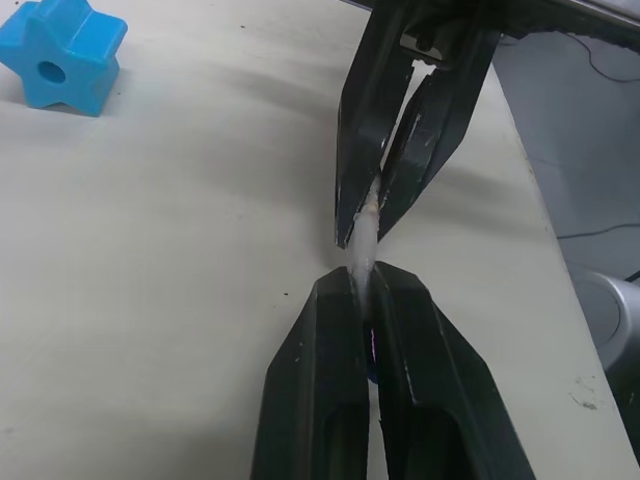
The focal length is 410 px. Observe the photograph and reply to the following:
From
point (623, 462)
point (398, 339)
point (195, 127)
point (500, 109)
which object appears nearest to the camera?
point (398, 339)

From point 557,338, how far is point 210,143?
12.9cm

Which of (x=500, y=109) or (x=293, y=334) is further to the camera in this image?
(x=500, y=109)

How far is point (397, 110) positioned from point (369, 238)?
0.112 ft

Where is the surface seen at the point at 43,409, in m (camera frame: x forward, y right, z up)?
(0.088, -0.060, -0.037)

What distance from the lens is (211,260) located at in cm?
11.5

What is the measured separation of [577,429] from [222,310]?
0.100m

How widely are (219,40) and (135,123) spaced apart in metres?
0.068

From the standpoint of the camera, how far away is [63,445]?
0.278ft

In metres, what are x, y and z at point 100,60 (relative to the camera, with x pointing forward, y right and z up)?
(0.129, -0.070, 0.057)

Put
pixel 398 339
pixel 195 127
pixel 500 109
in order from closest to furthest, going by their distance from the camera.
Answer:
1. pixel 398 339
2. pixel 195 127
3. pixel 500 109

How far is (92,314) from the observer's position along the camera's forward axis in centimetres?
10.1

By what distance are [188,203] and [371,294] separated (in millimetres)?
66

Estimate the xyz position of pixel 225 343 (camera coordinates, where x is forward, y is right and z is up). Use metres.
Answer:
(0.103, -0.024, -0.026)

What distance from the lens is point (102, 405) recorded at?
90mm

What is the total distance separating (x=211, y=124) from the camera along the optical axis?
147mm

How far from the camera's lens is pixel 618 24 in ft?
0.286

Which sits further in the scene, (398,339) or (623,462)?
(623,462)

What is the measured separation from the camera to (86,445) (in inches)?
3.36

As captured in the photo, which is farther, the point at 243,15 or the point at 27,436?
the point at 243,15

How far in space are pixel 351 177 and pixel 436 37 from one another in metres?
0.044

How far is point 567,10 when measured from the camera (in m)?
0.089

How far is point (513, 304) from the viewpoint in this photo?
128 mm
